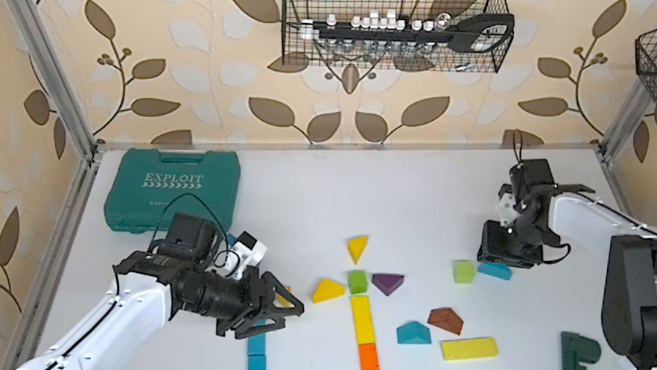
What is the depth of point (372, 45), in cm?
90.0
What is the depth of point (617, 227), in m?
0.632
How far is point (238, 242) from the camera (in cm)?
80.8
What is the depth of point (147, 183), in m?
1.099
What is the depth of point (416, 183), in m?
1.195
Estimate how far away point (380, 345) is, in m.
0.940
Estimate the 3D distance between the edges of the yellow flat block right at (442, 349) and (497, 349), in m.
0.092
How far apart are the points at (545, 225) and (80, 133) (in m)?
0.971
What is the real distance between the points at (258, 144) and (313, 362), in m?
0.538
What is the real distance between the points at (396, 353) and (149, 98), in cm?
72.3
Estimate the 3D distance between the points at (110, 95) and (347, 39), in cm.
56.0
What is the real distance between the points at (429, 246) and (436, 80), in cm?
34.9
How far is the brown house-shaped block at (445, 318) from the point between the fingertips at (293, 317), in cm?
29.0
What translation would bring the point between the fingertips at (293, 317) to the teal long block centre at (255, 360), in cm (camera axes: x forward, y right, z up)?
10.2, -6.6, -9.3
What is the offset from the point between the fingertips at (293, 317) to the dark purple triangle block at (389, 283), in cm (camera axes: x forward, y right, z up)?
17.6, 16.6, 2.4
